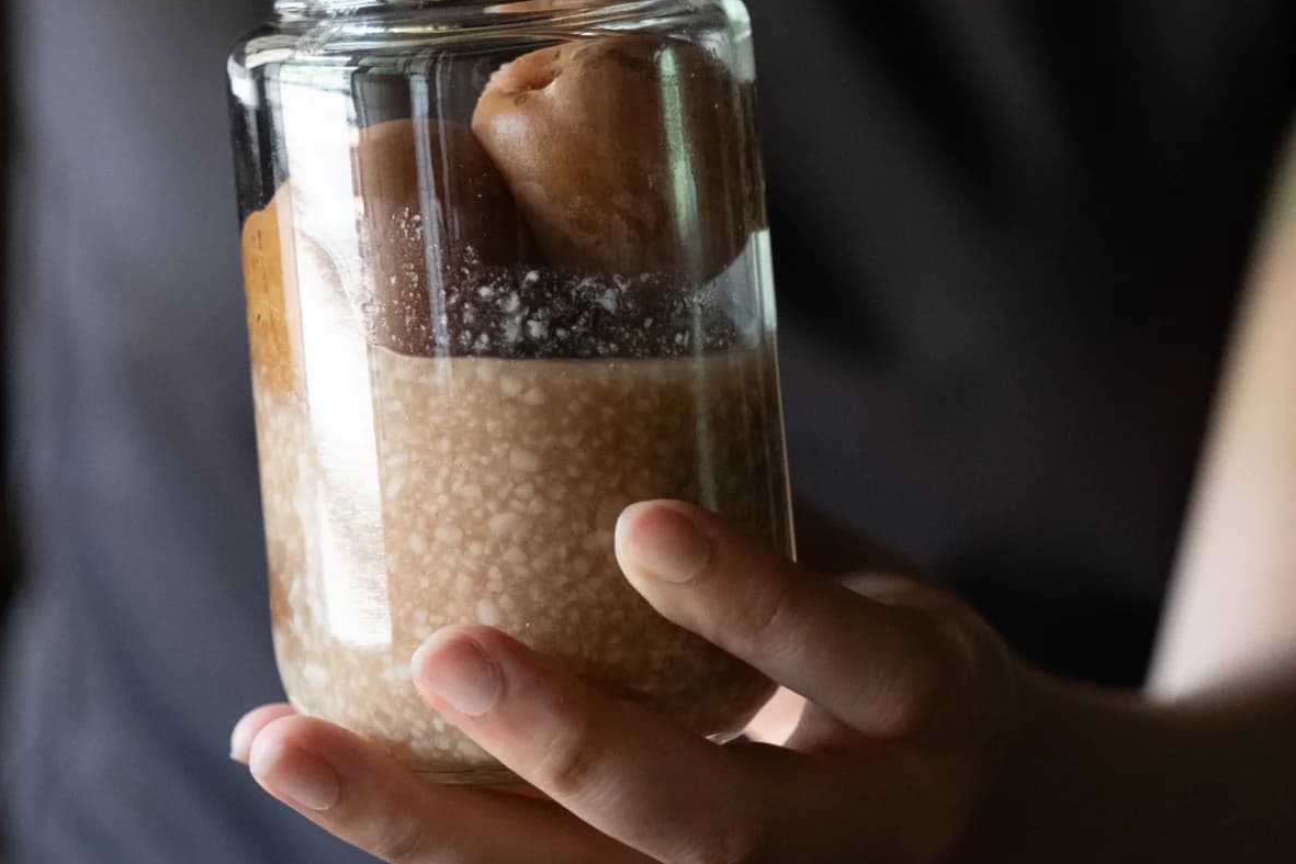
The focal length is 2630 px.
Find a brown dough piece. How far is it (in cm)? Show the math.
Location: (627, 155)
Edges: (487, 85), (757, 223)
Size in the image = sqrt((757 - 487)^2 + (223 - 85)^2) = 303 px
Real size ≈ 4.2 cm
Depth = focal length * real size / size in the image = 2630 * 4.2 / 303 = 36.5 cm
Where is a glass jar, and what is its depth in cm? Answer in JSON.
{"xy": [504, 289], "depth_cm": 35.7}
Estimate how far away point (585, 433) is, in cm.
35.5
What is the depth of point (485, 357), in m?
0.356
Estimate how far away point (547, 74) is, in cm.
36.2
